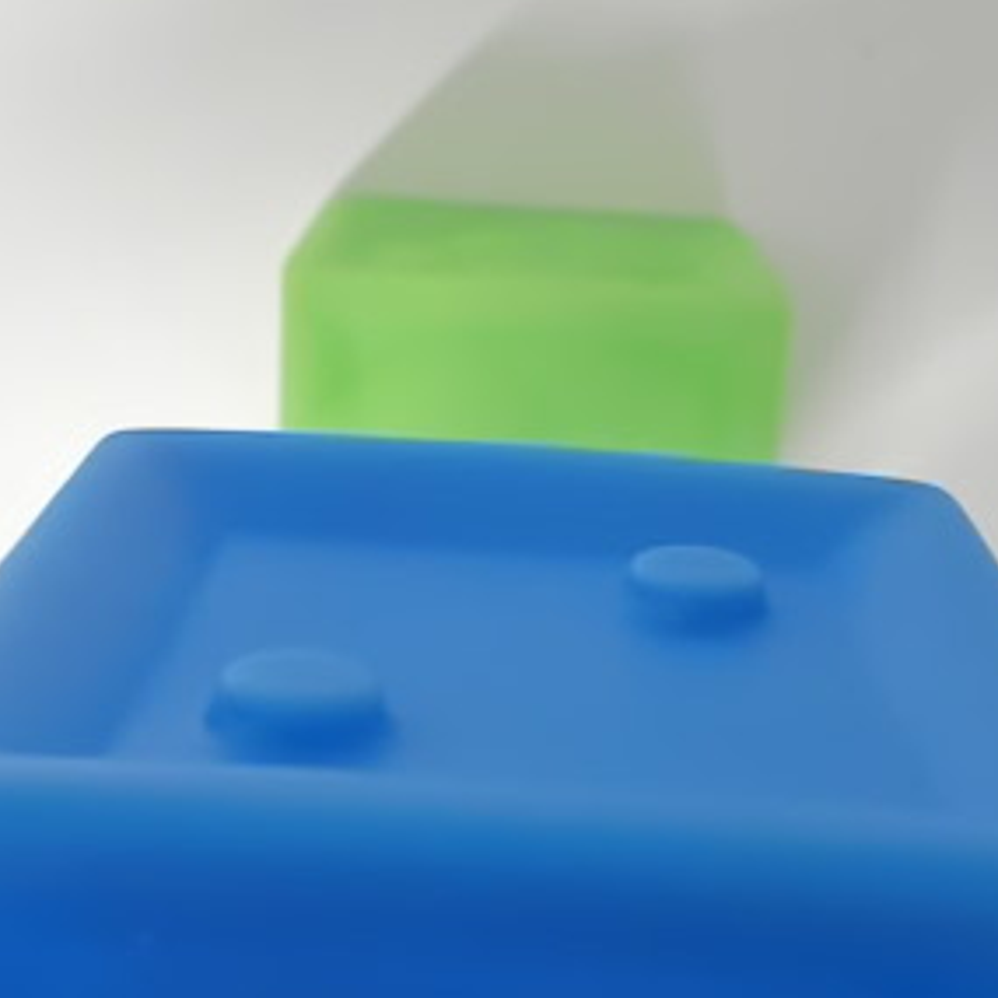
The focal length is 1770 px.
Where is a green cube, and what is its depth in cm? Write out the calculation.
Location: (597, 330)
Endpoints: (286, 310), (786, 342)
Apparent span = √((786 − 286)² + (342 − 310)²) = 501 px
Physical span ≈ 5.3 cm
Depth = focal length × physical span / apparent span = 1770 × 5.3 / 501 = 18.7 cm
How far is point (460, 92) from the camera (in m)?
0.23
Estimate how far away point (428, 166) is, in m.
0.23
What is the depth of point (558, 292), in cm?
18.5
